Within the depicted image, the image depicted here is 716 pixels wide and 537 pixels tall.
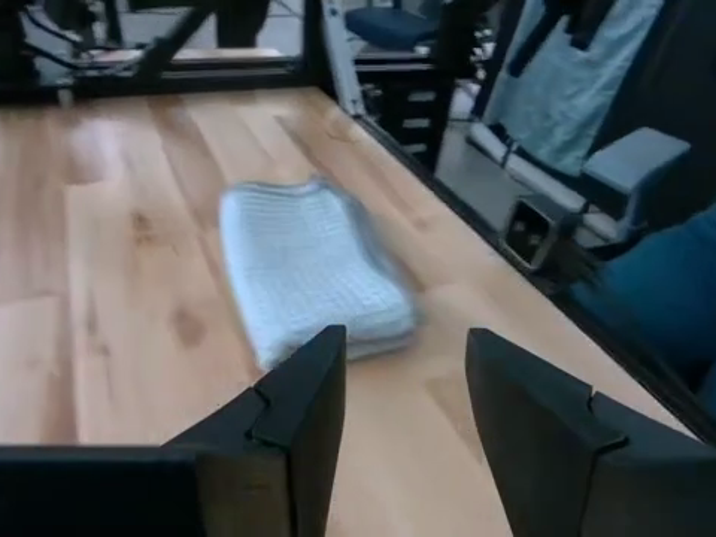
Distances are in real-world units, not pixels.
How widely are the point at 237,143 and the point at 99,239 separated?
0.226m

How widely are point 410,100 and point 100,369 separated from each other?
0.675m

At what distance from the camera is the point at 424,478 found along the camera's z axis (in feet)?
0.870

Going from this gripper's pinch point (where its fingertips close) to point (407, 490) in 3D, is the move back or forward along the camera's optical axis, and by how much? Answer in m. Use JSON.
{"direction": "forward", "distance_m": 0.150}

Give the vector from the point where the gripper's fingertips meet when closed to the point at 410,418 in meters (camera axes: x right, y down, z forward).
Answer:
(0.020, 0.071, 0.185)

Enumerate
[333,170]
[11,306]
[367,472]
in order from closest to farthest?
[367,472] → [11,306] → [333,170]

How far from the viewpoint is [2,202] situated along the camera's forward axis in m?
0.431

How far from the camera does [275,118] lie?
64.8 centimetres

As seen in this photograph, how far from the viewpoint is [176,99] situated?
26.38 inches

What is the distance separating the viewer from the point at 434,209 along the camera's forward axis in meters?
0.497

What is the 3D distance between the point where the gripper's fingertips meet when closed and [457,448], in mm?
198

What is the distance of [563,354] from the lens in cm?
34.7

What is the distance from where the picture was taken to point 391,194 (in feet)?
1.678

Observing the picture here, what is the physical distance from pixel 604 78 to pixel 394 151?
7.209ft

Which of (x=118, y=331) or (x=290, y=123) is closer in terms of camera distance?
(x=118, y=331)

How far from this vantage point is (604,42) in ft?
7.447

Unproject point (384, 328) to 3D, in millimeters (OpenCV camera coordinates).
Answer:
(16, 38, 304)

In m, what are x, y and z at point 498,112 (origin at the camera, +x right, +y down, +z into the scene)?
(0.831, -0.918, 2.834)

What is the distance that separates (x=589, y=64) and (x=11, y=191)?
2577 millimetres

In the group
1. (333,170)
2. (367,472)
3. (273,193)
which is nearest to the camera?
(367,472)

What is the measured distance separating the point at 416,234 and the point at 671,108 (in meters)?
2.136

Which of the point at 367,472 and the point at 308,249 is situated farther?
the point at 308,249

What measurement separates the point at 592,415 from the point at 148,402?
0.272 meters

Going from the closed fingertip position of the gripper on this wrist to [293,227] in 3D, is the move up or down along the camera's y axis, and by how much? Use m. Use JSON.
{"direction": "up", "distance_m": 0.054}

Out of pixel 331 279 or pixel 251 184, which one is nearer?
pixel 331 279

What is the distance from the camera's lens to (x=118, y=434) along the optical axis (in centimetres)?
26.4

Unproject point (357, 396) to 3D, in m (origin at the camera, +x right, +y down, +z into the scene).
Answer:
(0.000, 0.080, 0.302)
